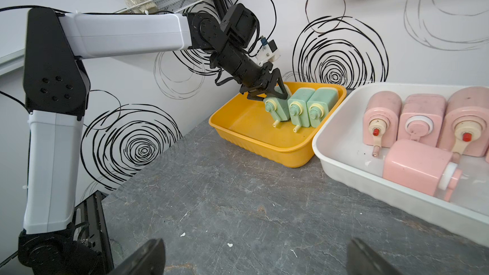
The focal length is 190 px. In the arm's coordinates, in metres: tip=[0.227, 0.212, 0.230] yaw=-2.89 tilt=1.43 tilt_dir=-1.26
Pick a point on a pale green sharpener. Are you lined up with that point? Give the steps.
Pale green sharpener: pixel (298, 100)
Spot straight below the gripper: below the image
Gap right in the image ~ 0.063 m
Gap up in the image ~ 0.390 m
Image right, in the arm's axes = (cos(yaw), sin(yaw)) = (cos(-2.89), sin(-2.89)) = (-0.969, -0.249)
Image up, in the arm's axes = (-sin(yaw), cos(yaw)) = (0.249, -0.969)
Move = gap right * image right + gap up * image up = 0.063 * (-0.969, -0.249) + 0.390 * (0.249, -0.969) = (0.036, -0.394) m
New position = tip + move = (0.227, 0.212) + (0.036, -0.394) = (0.263, -0.182) m
Length of the move = sqrt(0.036**2 + (-0.394)**2) = 0.396 m
Lined up (within 0.02 m)? 0.396 >= 0.02, so no
